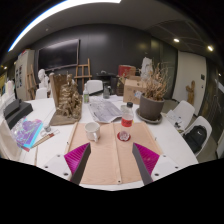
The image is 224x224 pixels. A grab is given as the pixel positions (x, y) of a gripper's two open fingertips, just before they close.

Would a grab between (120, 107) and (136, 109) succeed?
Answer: Yes

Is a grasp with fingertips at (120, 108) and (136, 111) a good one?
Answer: No

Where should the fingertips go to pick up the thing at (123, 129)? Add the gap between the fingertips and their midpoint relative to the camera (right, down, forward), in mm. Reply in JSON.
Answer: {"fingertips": [[123, 108], [133, 109]], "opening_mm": 51, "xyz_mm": [79, -14, 422]}

